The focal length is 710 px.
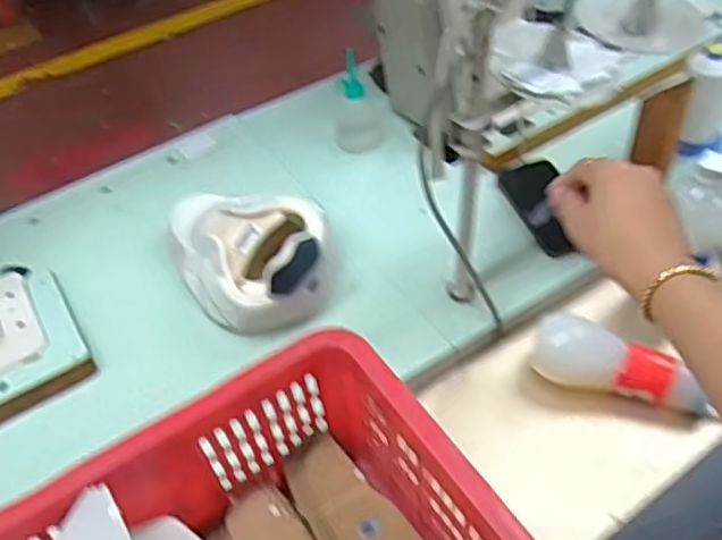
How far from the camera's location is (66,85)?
98.25 inches

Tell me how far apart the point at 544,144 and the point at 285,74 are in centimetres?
203.3

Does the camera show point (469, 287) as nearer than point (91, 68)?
Yes

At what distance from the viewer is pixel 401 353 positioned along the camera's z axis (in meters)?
0.754

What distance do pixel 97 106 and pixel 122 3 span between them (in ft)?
1.499

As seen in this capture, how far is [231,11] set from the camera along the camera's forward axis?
2775 mm

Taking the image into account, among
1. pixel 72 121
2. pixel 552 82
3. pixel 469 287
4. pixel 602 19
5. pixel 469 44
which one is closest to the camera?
pixel 469 44

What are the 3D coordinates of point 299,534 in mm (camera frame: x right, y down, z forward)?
(-53, 225, 603)

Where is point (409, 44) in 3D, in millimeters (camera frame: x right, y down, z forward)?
(63, -293, 923)

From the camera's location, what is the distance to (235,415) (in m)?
0.581

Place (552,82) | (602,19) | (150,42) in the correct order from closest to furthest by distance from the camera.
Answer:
(552,82)
(602,19)
(150,42)

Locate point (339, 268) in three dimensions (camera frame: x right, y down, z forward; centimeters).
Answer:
(-2.5, -0.2, 83.0)

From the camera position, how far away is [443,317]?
2.590 ft

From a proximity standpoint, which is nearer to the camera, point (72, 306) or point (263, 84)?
point (72, 306)

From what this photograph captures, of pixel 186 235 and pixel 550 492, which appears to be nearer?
pixel 550 492

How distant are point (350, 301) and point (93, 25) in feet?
7.484

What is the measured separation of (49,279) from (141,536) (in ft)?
1.347

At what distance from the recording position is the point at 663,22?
0.722m

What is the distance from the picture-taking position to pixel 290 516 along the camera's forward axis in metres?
0.624

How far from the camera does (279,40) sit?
2815 millimetres

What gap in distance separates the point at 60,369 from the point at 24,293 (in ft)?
0.490

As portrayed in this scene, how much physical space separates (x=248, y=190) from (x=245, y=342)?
10.08 inches

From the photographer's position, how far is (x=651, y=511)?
653 millimetres
